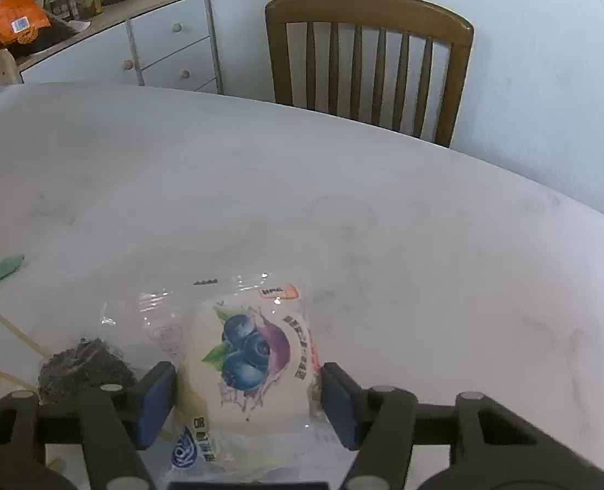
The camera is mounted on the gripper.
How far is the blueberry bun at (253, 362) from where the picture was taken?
5.1 inches
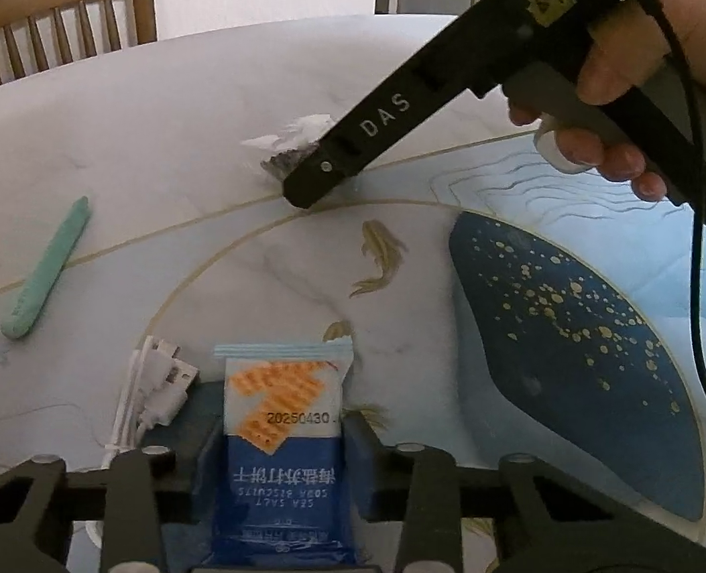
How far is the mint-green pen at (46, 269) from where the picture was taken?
8.0 inches
